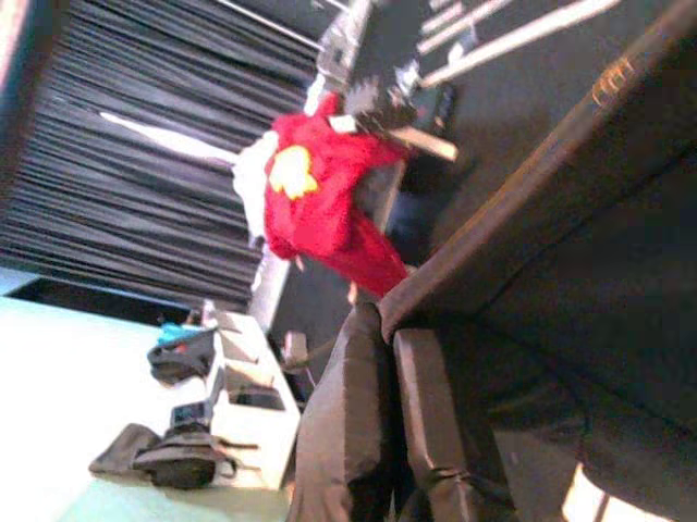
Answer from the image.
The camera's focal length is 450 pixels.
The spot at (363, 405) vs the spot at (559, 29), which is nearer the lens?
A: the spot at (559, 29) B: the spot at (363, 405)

B: the spot at (363, 405)

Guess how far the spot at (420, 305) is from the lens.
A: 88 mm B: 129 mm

A: 88 mm

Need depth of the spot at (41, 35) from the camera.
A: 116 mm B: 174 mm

B: 174 mm

